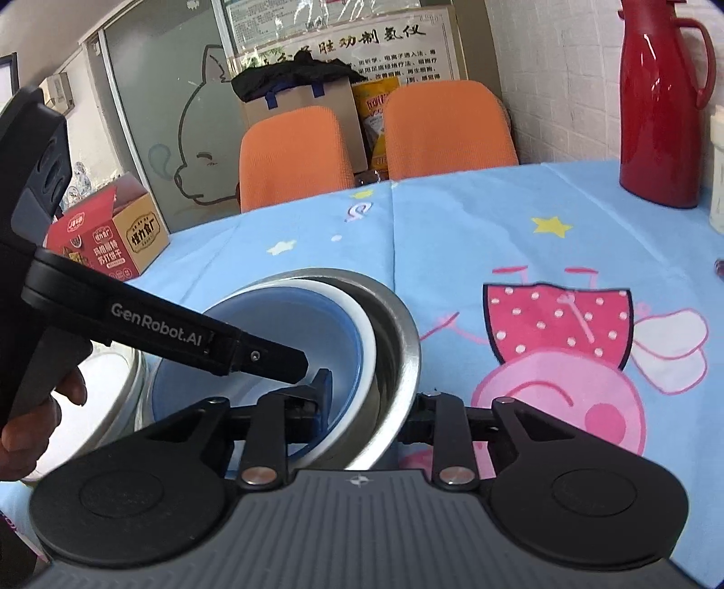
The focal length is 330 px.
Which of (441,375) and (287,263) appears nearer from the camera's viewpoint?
(441,375)

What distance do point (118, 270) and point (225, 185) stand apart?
46.92 inches

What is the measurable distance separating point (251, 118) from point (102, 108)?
1.082 meters

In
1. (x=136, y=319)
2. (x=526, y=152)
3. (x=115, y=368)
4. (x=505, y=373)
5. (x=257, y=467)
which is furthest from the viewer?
(x=526, y=152)

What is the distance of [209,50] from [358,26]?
2.209 feet

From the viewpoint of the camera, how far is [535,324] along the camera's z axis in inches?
7.97

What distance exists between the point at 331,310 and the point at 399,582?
12.3cm

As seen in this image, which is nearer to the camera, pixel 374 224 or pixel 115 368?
pixel 115 368

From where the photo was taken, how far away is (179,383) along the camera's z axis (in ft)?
0.477

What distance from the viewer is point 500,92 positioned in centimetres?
110.9

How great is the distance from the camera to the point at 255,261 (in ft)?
1.268

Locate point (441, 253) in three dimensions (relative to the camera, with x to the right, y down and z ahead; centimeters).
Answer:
(7.4, -3.9, 30.6)

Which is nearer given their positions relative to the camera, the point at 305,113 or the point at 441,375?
the point at 441,375

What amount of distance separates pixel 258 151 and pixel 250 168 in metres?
0.056

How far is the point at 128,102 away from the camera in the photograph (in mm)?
1222

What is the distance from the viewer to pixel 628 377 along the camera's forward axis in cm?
15.0

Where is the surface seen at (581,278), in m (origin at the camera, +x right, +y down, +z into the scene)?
(0.176, -0.014, 0.230)

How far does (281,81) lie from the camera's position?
1.010 metres

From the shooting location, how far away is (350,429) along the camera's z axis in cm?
9.6

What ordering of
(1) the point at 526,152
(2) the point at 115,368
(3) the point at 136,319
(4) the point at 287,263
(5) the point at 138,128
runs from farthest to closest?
1. (5) the point at 138,128
2. (1) the point at 526,152
3. (4) the point at 287,263
4. (2) the point at 115,368
5. (3) the point at 136,319

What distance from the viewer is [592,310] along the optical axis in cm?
19.9

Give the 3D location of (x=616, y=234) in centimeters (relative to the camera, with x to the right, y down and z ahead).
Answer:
(25.8, -6.2, 26.7)

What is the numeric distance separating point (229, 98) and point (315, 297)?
151.0 cm
